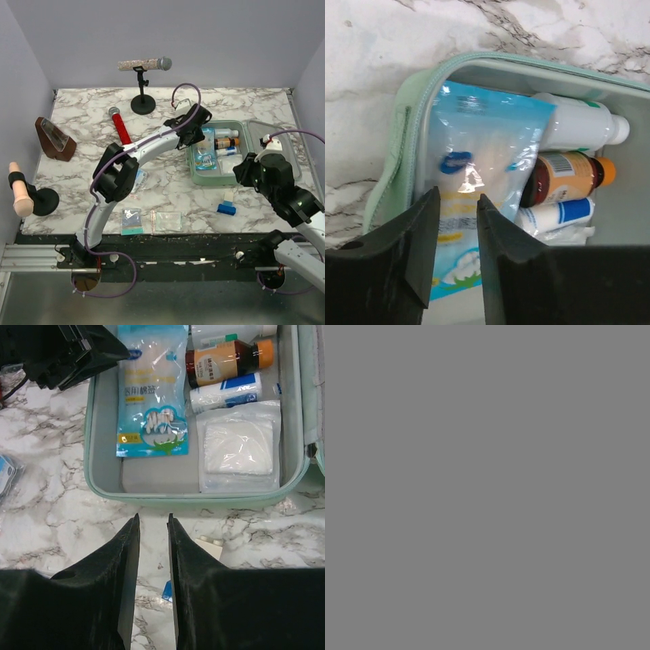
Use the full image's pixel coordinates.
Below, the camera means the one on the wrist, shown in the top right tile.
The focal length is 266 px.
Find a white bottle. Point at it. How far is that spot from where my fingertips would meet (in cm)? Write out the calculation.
Where the fingertips would meet: at (452, 199), depth ≈ 14.9 cm
White bottle: at (577, 122), depth ≈ 20.6 cm
Forward = object depth − fingertip depth = 20.6 − 14.9 = 5.7 cm
Right of the fingertips ≈ 9.5 cm
Down from the fingertips ≈ -5.3 cm
Distance = √(forward² + right² + down²) = √(5.7² + 9.5² + (-5.3)²) = 12.3 cm
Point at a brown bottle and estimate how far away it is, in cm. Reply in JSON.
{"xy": [564, 180], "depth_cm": 21.1}
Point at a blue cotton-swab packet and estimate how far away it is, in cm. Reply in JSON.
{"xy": [476, 156], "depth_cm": 17.3}
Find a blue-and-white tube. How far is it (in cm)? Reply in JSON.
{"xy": [557, 213], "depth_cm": 23.6}
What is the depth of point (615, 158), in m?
0.26
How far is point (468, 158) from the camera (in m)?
0.17
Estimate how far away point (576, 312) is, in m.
0.03
